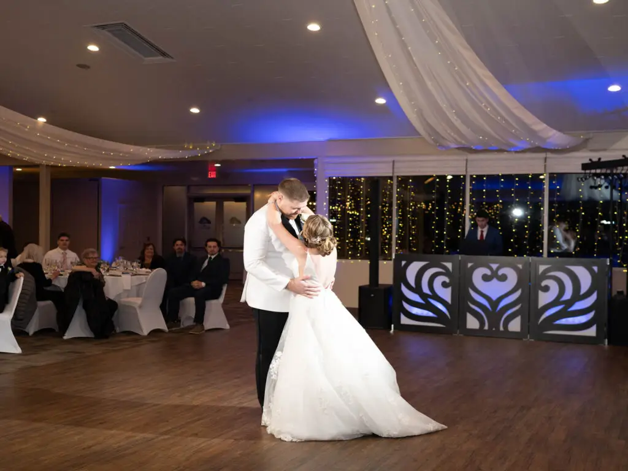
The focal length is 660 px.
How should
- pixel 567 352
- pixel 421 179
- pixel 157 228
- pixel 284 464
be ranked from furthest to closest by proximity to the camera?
pixel 157 228
pixel 421 179
pixel 567 352
pixel 284 464

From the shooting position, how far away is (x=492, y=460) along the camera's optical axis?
12.1 feet

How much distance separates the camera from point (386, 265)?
11266 millimetres

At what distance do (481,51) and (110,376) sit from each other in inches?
195

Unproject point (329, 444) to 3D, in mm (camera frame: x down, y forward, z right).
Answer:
(1224, 3879, 91)

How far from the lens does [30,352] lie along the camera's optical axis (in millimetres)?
6789

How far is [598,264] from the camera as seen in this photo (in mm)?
7977

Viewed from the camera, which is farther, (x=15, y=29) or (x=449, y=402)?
(x=15, y=29)

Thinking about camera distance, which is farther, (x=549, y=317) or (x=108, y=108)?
(x=108, y=108)

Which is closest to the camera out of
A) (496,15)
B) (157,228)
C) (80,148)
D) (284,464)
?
(284,464)

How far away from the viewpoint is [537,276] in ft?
27.0

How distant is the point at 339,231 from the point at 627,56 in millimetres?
5886

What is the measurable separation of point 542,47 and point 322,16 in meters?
2.34

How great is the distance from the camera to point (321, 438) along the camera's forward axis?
392 centimetres

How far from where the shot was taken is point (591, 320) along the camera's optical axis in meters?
8.02

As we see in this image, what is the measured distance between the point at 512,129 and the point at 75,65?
557 centimetres

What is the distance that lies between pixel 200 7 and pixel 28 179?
40.2 ft

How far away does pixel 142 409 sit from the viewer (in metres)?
4.66

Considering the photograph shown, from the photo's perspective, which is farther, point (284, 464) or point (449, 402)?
point (449, 402)

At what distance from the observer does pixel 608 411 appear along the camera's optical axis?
4.84m

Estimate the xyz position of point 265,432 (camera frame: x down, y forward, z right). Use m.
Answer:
(1.23, 4.15, -0.30)

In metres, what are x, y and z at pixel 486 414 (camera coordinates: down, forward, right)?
(1.26, 4.68, 1.21)

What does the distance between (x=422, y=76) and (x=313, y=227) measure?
2.46 m
